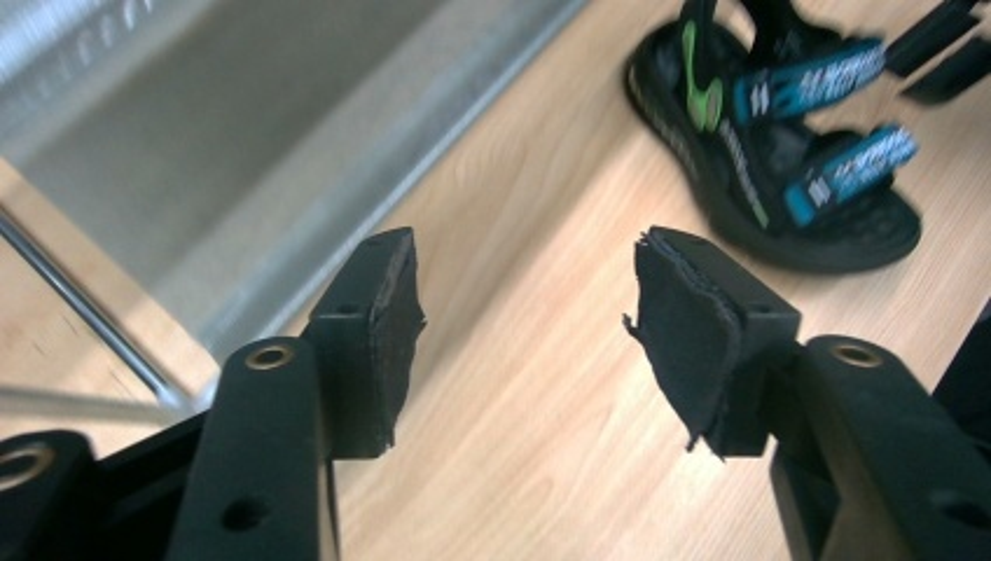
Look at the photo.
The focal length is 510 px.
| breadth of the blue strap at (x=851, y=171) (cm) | 2 |
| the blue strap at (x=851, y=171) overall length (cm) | 7 |
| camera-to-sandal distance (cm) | 25 |
